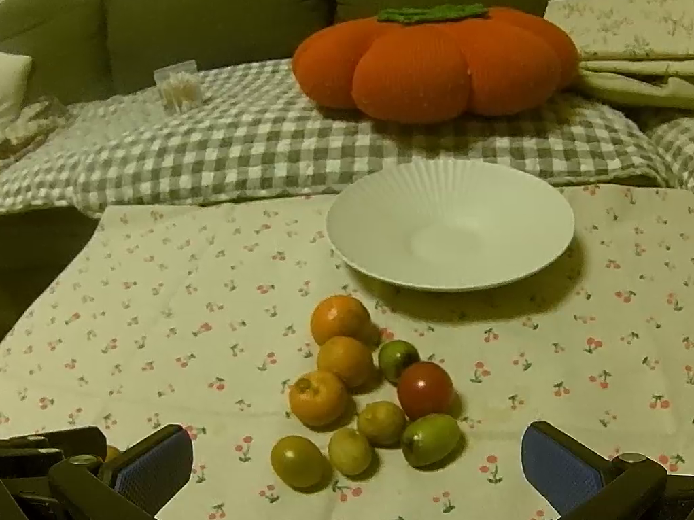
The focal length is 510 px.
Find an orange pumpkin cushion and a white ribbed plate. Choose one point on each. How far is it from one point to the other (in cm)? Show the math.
Orange pumpkin cushion: pixel (436, 60), depth: about 47.7 cm
White ribbed plate: pixel (450, 230), depth: about 45.7 cm
Offset in the image plane: about 18.4 cm
Depth offset = 47.7 - 45.7 = 2.0 cm
Straight-line distance = sqrt(offset in the image plane^2 + depth offset^2) = sqrt(18.4^2 + 2.0^2) = 18.5 cm
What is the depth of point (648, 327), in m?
0.330
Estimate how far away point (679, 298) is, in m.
0.348
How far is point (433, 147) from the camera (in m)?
0.525
